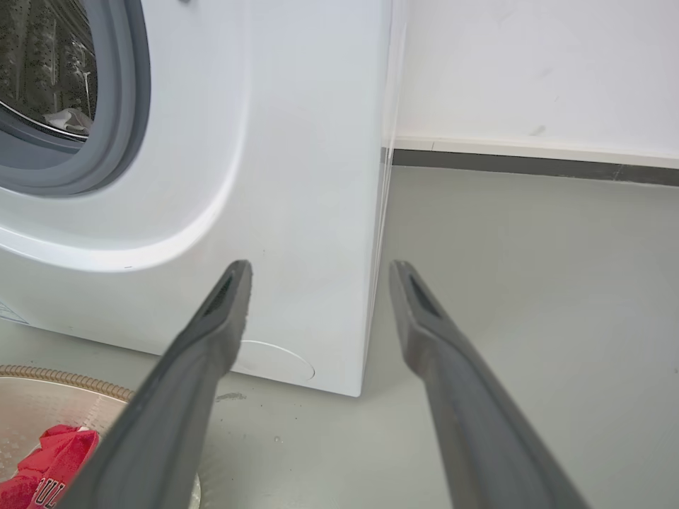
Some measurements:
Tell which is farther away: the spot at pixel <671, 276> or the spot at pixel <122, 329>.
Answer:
the spot at pixel <671, 276>
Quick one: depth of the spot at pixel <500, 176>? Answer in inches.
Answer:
32.5 inches
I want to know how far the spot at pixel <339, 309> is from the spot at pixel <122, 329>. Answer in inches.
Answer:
12.9 inches
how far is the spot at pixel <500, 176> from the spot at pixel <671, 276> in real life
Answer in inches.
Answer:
14.3 inches
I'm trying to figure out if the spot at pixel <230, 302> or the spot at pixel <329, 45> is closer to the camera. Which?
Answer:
the spot at pixel <230, 302>
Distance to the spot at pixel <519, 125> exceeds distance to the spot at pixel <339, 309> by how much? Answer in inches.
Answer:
17.4 inches
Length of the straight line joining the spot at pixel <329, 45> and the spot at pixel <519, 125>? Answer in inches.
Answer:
28.9 inches
